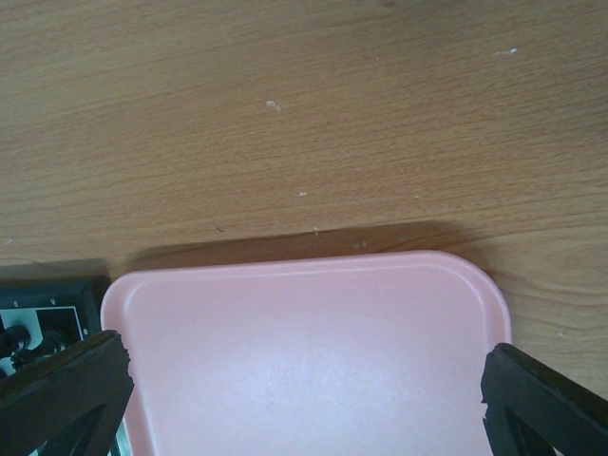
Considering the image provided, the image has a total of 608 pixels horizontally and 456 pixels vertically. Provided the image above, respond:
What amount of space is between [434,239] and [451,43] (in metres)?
0.09

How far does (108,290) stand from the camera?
21.6 cm

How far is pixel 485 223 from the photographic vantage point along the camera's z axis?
166 mm

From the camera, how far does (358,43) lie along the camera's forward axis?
168mm

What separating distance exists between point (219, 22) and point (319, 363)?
184 millimetres

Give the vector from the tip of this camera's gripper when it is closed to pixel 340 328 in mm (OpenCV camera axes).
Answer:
(18, 19, 98)

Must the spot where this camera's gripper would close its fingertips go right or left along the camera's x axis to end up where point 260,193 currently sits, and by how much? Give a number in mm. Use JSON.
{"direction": "left", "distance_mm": 24}

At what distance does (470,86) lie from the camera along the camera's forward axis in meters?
0.16

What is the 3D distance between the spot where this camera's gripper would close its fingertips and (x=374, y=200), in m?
0.10

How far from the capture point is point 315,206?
187mm

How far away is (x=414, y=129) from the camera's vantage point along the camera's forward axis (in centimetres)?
16.8

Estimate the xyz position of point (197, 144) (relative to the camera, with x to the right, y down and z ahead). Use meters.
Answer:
(-0.058, -0.044, 0.200)

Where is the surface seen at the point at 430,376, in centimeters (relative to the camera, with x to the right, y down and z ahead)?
(6.3, 7.4, 18.5)

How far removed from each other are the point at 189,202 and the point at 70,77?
104mm

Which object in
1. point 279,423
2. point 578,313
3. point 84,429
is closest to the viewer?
point 84,429

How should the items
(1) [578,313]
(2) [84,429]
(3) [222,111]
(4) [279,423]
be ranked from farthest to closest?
1. (4) [279,423]
2. (3) [222,111]
3. (1) [578,313]
4. (2) [84,429]

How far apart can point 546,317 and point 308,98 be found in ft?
0.49

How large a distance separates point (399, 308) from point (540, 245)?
6.8 centimetres

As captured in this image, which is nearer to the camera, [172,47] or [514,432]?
[514,432]

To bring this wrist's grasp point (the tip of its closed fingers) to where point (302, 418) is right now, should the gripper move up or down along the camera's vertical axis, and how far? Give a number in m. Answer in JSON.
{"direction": "down", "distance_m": 0.074}

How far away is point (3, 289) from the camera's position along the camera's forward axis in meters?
0.24

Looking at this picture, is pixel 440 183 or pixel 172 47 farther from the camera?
pixel 172 47

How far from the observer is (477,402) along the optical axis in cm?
18.0

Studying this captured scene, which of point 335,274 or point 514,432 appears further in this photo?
point 335,274

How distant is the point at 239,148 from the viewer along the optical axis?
0.19 m

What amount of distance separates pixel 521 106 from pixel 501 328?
0.10 m

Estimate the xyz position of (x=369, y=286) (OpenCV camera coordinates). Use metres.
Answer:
(0.032, 0.029, 0.184)
